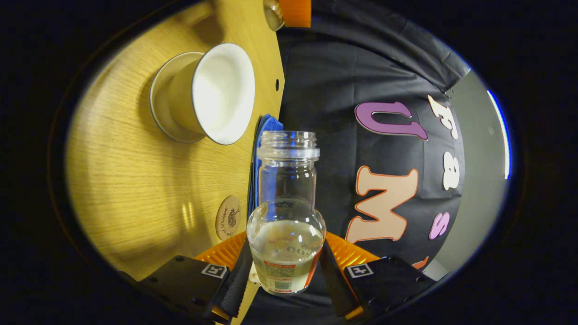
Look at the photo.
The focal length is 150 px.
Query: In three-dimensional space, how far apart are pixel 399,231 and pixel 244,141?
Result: About 72.6cm
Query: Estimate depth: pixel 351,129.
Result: About 54.2cm
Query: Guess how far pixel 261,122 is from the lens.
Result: About 34.2cm
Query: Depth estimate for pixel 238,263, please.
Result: About 7.0cm
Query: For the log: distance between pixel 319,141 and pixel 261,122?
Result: About 28.9cm
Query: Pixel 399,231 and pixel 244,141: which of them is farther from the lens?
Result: Pixel 399,231
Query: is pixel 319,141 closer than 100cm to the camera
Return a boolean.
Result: True
